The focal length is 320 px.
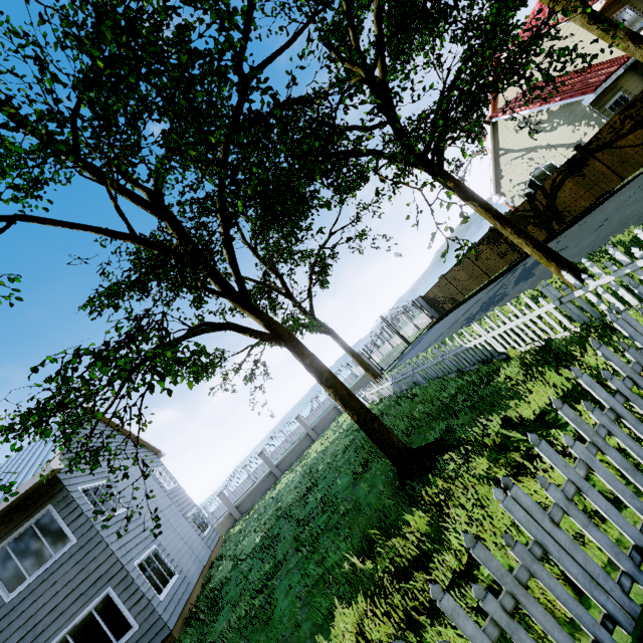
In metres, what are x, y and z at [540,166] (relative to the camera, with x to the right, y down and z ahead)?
(12.18, -8.65, 17.92)

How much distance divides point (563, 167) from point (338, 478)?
637 inches

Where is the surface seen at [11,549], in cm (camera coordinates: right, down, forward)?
(-891, 654, 924)

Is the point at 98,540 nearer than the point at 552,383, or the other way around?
the point at 552,383

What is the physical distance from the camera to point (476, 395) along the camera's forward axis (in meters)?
6.38

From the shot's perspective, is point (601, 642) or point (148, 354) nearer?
point (601, 642)

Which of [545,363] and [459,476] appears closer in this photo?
[459,476]

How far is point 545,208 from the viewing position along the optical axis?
625 inches

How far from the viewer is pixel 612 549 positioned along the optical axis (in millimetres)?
2209

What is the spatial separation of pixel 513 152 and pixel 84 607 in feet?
87.8

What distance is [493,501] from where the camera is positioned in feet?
12.6

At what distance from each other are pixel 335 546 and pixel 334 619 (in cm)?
204

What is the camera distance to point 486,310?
14023mm

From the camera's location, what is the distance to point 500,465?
12.9 feet

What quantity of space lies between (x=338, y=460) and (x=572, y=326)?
8852 millimetres

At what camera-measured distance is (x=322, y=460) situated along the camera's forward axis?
45.6 feet

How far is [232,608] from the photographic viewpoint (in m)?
7.91

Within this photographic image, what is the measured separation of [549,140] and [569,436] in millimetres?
20444

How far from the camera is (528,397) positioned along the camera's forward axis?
482 cm

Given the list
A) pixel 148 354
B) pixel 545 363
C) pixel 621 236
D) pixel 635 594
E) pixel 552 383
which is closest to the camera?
pixel 635 594

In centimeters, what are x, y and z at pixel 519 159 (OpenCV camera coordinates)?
(1140, -932, 1847)

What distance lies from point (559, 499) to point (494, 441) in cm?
288

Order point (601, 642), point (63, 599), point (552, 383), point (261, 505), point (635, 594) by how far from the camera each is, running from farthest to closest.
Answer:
1. point (261, 505)
2. point (63, 599)
3. point (552, 383)
4. point (635, 594)
5. point (601, 642)
